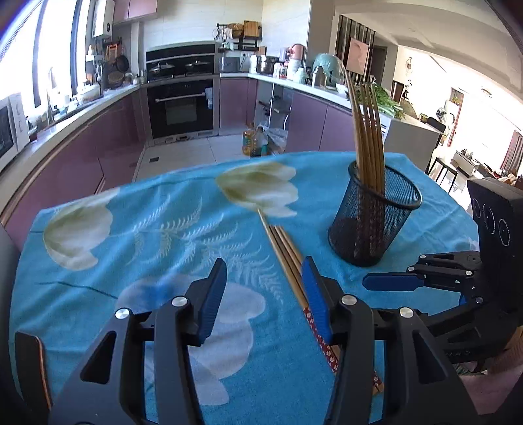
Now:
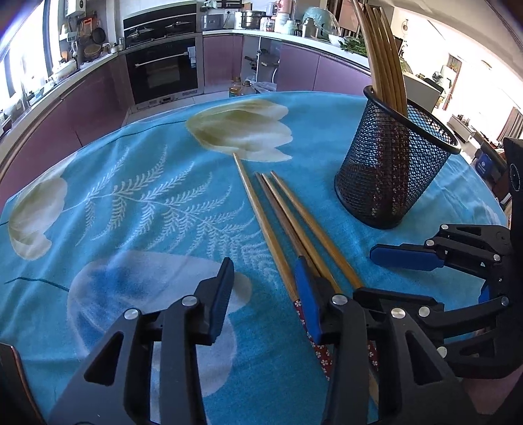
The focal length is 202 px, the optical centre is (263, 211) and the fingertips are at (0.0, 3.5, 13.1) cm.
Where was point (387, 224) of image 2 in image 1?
[366, 263]
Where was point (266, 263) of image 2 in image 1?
[276, 287]
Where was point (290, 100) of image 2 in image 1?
[298, 162]
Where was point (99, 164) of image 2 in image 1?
[143, 203]
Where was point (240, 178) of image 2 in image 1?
[261, 227]
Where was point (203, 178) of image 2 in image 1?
[231, 226]
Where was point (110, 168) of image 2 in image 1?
[155, 209]
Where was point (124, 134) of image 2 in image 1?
[164, 182]
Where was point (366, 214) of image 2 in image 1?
[350, 256]
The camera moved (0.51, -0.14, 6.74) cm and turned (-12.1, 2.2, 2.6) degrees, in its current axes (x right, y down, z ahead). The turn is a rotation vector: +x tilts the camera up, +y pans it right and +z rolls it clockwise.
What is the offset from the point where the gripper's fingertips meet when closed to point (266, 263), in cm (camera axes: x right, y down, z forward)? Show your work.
Match in image 1: (276, 287)
Lens distortion: too large to triangulate
Depth by eye ≈ 13.1 cm
Right of the camera = (x - centre x) · depth / focal length = (266 - 263) · 13.1 / 202 = 0.2 cm
Down from the camera = (y - centre y) · depth / focal length = (263 - 211) · 13.1 / 202 = 3.4 cm
From the fingertips = (right, down, depth) - fingertips = (0.2, 3.4, 13.1) - (0.0, 3.5, 13.1) = (0.2, -0.1, 0.0) cm
Between the fingers? yes
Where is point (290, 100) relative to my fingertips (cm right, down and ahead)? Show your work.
Match in image 1: (298, 162)
Lens distortion: too large to triangulate
Depth by eye ≈ 26.5 cm
Right of the camera ≈ 4.0 cm
Down from the camera ≈ -16.3 cm
From the fingertips = (right, down, depth) - fingertips = (4.0, -16.3, 26.5) - (0.0, 3.5, 13.1) = (4.0, -19.8, 13.4) cm
Between the fingers? no
